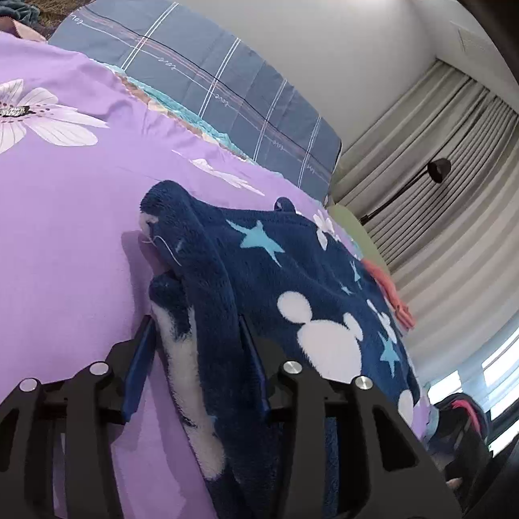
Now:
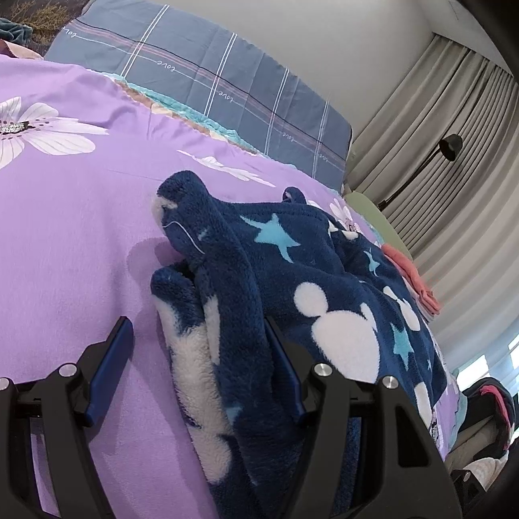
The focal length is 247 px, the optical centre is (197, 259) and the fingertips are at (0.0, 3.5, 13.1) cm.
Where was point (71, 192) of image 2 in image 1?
[74, 184]
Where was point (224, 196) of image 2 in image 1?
[216, 201]
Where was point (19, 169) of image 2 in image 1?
[19, 155]
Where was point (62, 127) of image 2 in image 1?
[63, 116]
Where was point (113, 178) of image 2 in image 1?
[115, 174]
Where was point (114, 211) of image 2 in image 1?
[117, 207]
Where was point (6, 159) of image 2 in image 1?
[7, 143]
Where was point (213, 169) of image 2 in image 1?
[206, 173]
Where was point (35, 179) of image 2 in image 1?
[37, 167]
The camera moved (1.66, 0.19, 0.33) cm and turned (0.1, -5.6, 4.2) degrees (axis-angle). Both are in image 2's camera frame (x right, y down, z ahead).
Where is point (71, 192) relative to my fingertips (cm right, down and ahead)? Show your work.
In image 1: (74, 184)
Lens distortion: significant, but it mostly cancels in the depth
With the camera's turn undone = (74, 184) rotated by (-0.1, 5.6, -4.2) degrees = (98, 196)
Shift in x = 98 - 71 = 27 px
Pixels from centre = 98 - 197 = -99 px
Depth = (focal length * move right - pixels from centre * move ahead) / shift = (247 * 1.66 - (-99) * 0.33) / 27 = (410.02 - (-32.67)) / 27 = 442.69 / 27 = 16.4 cm
Right of the camera ≈ -9.5 cm
Down from the camera ≈ -5.1 cm
From the fingertips = (right, down, depth) - fingertips = (-9.5, -5.1, 16.4) - (0.0, 3.5, 13.1) = (-9.5, -8.6, 3.3) cm
Between the fingers? no
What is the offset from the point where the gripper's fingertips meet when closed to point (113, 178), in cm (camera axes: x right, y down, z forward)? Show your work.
In image 1: (115, 174)
Lens distortion: small
With the camera's turn undone = (115, 174) rotated by (-0.1, 5.6, -4.2) degrees = (135, 182)
Shift in x = 135 - 113 = 22 px
Pixels from centre = 135 - 197 = -62 px
Depth = (focal length * move right - pixels from centre * move ahead) / shift = (247 * 1.66 - (-62) * 0.33) / 22 = (410.02 - (-20.46)) / 22 = 430.48 / 22 = 19.6 cm
Right of the camera ≈ -7.2 cm
Down from the camera ≈ -6.9 cm
From the fingertips = (right, down, depth) - fingertips = (-7.2, -6.9, 19.6) - (0.0, 3.5, 13.1) = (-7.2, -10.4, 6.5) cm
Between the fingers? no
